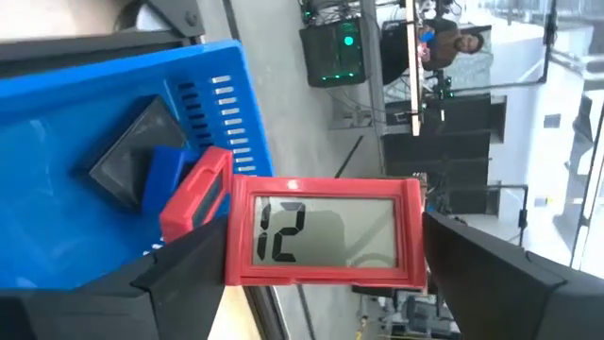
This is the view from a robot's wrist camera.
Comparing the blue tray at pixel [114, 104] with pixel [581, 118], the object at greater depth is pixel [581, 118].
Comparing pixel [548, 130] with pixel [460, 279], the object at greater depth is pixel [548, 130].
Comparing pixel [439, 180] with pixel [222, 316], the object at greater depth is pixel [439, 180].
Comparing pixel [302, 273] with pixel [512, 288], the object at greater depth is pixel [302, 273].
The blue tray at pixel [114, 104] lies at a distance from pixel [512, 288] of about 7.8in.
